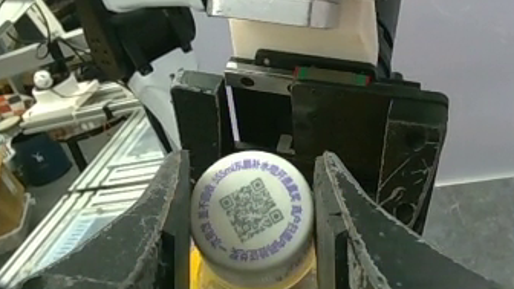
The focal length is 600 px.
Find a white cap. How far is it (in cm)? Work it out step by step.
Location: (253, 198)
Endpoints: (252, 152), (252, 286)
Apparent span = 286 - 152 = 134 px
Actual span ≈ 3.1 cm
Distance from the camera = focal length × actual span / apparent span = 600 × 3.1 / 134 = 13.9 cm
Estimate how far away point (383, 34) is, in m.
0.296
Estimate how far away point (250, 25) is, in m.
0.242
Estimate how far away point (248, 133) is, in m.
0.258
